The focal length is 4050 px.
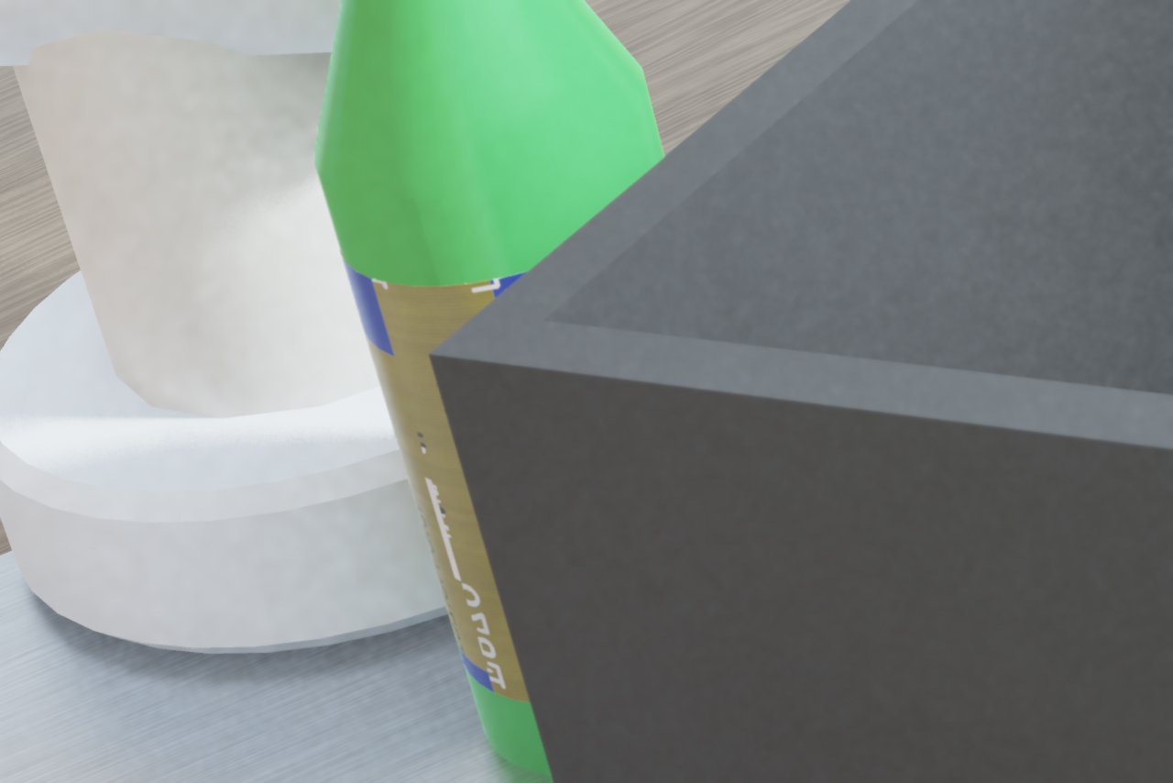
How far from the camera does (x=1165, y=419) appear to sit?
0.49m

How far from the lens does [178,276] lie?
28.80 inches

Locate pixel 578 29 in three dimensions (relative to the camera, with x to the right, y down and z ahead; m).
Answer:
(-0.001, -0.056, 0.632)

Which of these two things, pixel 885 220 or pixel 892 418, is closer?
pixel 892 418

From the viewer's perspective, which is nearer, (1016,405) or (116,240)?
(1016,405)

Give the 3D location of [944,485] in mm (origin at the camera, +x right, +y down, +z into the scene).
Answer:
(45, 12, 509)

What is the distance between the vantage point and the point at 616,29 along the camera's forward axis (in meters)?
0.96

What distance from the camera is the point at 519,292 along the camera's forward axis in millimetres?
564

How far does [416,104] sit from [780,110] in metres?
0.06

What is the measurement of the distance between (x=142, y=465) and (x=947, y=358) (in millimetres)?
170

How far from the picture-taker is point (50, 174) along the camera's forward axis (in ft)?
2.46

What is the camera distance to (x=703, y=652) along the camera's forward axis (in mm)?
552

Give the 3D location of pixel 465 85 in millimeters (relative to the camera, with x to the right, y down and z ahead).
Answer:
(-19, -47, 622)

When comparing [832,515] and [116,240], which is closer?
[832,515]

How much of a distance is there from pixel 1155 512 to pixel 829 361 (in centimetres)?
5.3

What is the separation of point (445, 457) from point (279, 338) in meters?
0.09

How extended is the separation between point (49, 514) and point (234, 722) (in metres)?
0.06

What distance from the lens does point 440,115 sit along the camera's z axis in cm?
62.2

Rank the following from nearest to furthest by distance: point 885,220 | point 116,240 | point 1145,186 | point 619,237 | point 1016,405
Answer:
point 1016,405
point 619,237
point 885,220
point 1145,186
point 116,240

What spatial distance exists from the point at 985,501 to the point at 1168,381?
0.20 meters

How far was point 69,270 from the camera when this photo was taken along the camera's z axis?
0.91 m

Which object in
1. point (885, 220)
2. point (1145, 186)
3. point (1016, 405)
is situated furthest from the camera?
point (1145, 186)

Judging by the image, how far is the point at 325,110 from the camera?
640 millimetres
